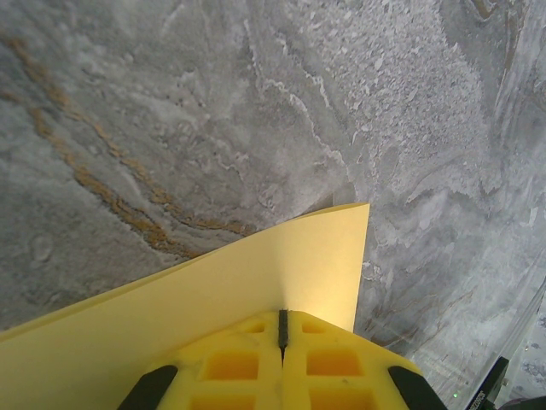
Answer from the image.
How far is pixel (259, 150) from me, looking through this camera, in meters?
0.073 meters
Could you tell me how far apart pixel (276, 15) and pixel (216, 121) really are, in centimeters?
2.5 centimeters
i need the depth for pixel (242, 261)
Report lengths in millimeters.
79 millimeters
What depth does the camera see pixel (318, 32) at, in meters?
0.074 meters
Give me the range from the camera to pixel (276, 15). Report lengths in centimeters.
6.6 centimeters
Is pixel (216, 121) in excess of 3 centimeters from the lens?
yes
